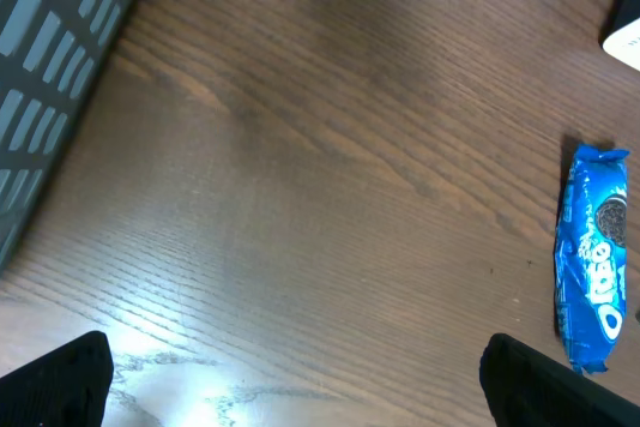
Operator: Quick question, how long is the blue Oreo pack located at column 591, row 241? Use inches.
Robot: Approximately 7.9 in.
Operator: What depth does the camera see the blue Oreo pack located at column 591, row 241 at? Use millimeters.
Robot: Roughly 330 mm from the viewpoint.
